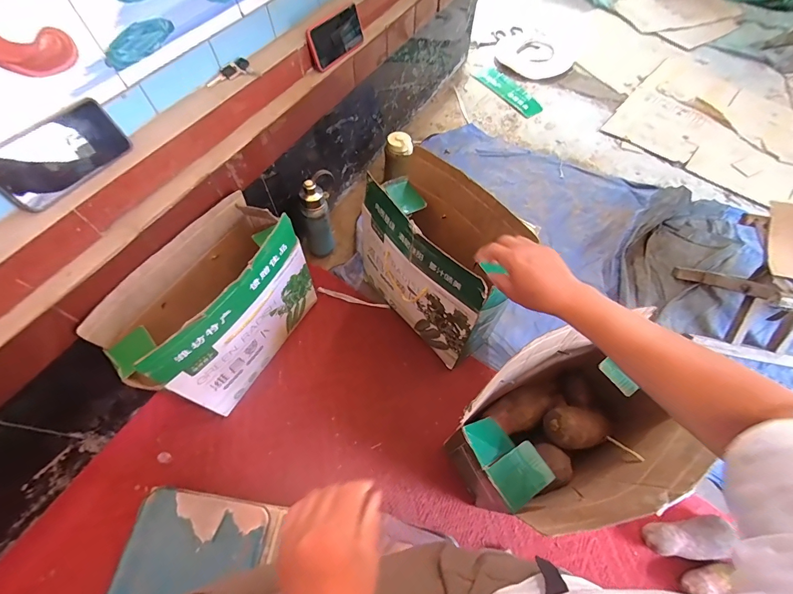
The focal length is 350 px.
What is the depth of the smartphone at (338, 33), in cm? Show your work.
Opposite edges: (310, 54), (361, 25)
Actual span parallel to the image plane: about 12.6 cm
Span in pixels = sqrt((361 - 310)^2 + (54 - 25)^2) = 59 px
Depth = focal length * actual span / span in pixels = 350 * 12.6 / 59 = 74.7 cm
